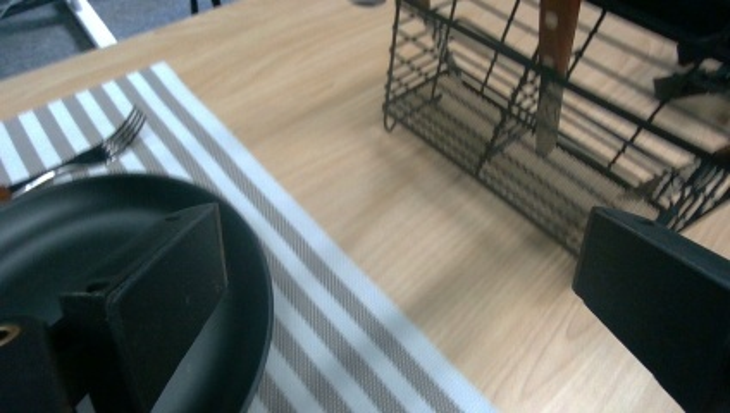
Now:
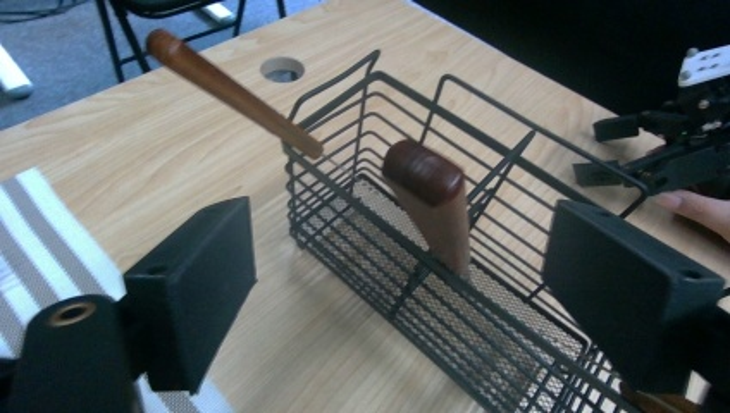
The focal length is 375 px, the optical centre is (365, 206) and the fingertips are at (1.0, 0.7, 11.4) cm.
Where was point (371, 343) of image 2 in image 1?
[453, 206]
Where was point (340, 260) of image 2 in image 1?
[434, 133]
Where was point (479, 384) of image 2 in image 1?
[566, 234]
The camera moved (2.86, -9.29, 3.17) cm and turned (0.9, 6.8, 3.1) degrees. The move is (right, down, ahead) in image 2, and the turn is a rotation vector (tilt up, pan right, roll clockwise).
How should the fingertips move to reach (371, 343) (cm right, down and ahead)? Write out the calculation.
Same point in image 1: (453, 206)
Lens distortion: small
Corrected for the turn = (453, 206) rotated by (-0.9, -6.8, -3.1) degrees = (407, 208)
Shift in y = 208 − 343 = -135 px
Pixels from centre = 208 − 206 = 2 px
Depth = (focal length × move down − pixels from centre × move ahead) / shift = (375 × (-9.29) − 2 × 3.17) / (-135) = (-3483.75 − 6.34) / (-135) = -3490.09 / (-135) = 25.9 cm
Right of the camera = (x − centre x) × depth / focal length = (371 − 365) × 25.9 / 375 = 0.4 cm
Down from the camera = (y − centre y) × depth / focal length = (343 − 206) × 25.9 / 375 = 9.5 cm
Offset = (right, down, depth) − fingertips = (0.4, 9.5, 25.9) − (1.0, 0.7, 11.4) = (-0.6, 8.8, 14.5) cm
If I closed now, would that point be between the fingertips? no
